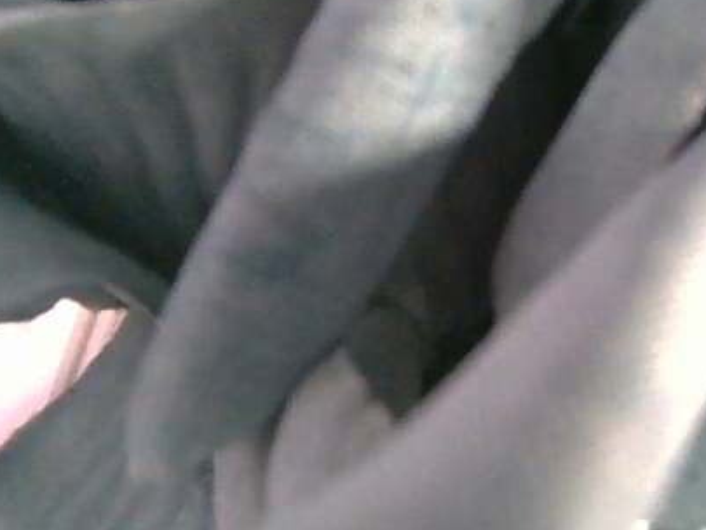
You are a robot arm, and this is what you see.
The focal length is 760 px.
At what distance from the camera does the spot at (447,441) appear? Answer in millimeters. 64
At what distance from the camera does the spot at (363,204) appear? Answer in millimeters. 71
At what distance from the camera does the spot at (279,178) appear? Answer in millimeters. 69
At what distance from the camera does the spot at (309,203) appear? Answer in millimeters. 70
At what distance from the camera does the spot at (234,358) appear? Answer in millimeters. 72
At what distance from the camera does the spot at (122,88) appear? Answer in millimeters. 76
